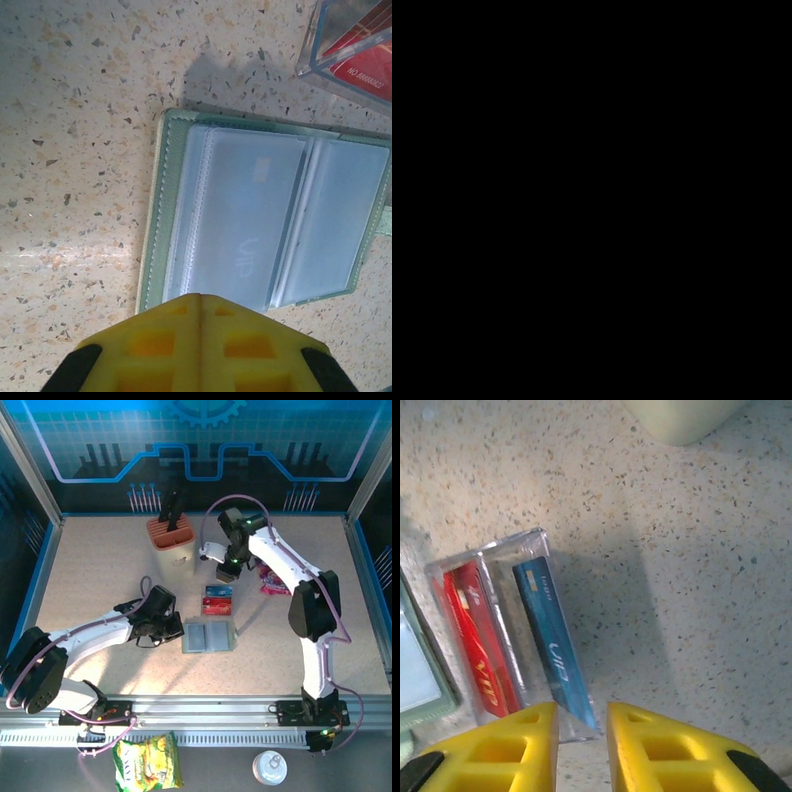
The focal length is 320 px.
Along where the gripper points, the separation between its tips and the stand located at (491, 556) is 125 millimeters.
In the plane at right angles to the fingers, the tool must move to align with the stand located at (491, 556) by 57 millimeters to the left and 7 millimeters up.
